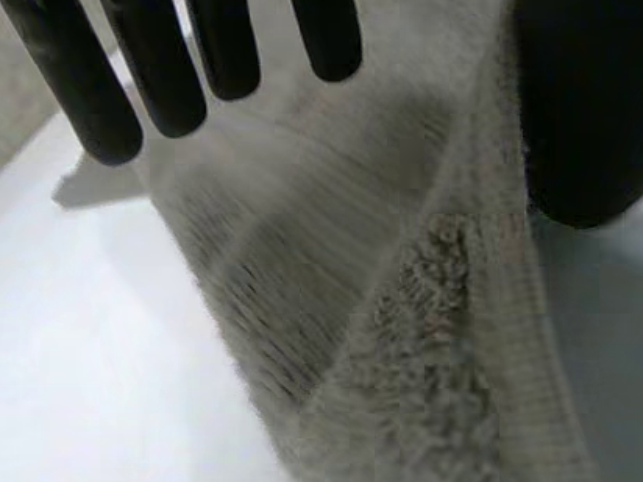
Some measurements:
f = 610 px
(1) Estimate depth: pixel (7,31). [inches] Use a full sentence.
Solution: The scene depth at pixel (7,31) is 22.5 inches.
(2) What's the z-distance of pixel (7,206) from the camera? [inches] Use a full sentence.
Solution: Along the camera's viewing axis, pixel (7,206) is 19.3 inches out.
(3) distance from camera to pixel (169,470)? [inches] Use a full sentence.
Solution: The scene depth at pixel (169,470) is 7.0 inches.
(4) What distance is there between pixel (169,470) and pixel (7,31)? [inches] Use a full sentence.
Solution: The straight-line distance between pixel (169,470) and pixel (7,31) is 21.4 inches.
